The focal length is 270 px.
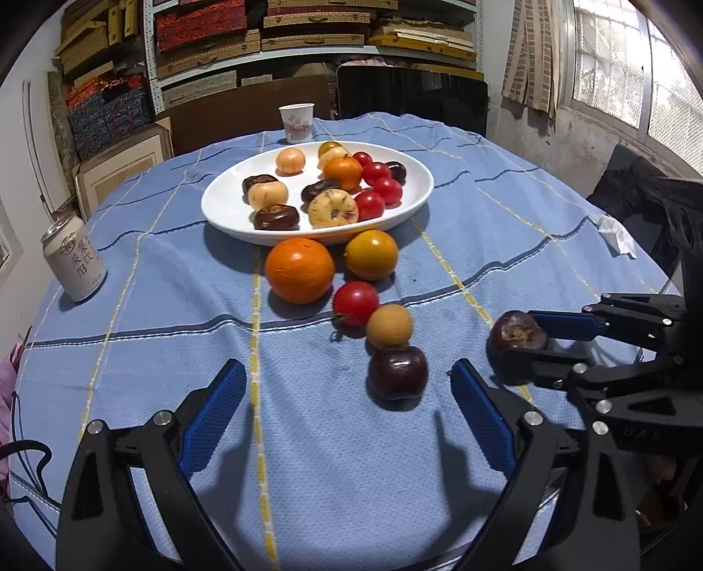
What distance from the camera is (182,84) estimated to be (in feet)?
2.818

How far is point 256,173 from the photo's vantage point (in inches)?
12.97

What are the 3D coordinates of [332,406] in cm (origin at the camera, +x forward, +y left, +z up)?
(13.8, 0.8, -6.4)

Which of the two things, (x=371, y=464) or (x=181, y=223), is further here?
(x=181, y=223)

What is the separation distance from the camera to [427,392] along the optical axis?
0.461 feet

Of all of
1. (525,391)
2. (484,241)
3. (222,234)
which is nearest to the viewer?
(525,391)

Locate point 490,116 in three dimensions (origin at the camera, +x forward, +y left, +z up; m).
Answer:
(1.371, -0.972, 1.183)

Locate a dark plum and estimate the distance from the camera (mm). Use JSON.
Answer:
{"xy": [397, 370], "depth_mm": 128}

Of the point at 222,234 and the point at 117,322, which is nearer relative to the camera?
the point at 117,322

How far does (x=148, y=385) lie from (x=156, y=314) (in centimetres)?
6.8

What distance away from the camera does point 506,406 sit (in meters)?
0.073

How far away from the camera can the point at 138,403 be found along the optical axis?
0.128 metres

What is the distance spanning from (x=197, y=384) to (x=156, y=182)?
49.4 cm

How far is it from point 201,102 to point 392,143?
1.108 meters

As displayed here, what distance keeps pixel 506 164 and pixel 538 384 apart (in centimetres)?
44.8

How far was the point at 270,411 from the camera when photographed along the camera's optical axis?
134 millimetres

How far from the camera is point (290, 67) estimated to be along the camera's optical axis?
103.5cm

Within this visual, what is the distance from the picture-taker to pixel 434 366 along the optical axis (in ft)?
0.499
